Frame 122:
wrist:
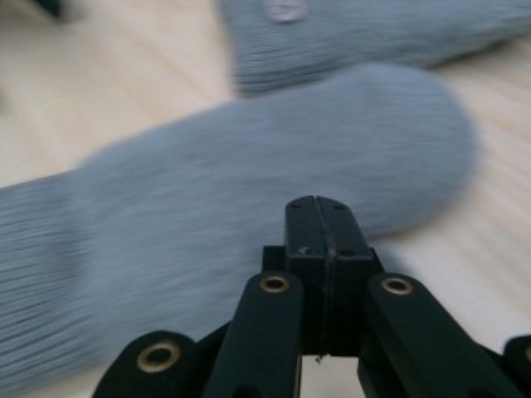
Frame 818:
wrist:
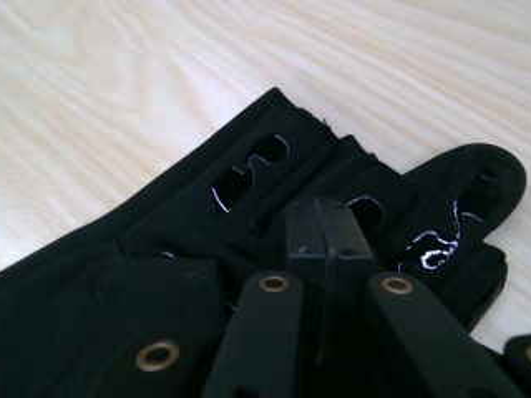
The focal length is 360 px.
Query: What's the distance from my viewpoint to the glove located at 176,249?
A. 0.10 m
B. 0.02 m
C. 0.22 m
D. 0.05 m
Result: A.
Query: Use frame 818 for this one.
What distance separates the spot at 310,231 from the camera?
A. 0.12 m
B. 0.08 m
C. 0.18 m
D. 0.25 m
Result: B.
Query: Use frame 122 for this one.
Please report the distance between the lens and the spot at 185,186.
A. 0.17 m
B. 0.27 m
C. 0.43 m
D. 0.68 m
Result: A.
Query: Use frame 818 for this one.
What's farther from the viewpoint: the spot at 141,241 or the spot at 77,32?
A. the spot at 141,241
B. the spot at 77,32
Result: B.
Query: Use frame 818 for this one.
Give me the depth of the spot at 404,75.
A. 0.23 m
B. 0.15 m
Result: B.
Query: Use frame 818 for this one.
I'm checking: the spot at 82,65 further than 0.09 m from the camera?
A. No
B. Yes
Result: B.
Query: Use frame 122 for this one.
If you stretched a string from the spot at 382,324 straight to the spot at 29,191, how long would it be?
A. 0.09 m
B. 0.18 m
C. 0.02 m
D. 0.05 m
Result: B.
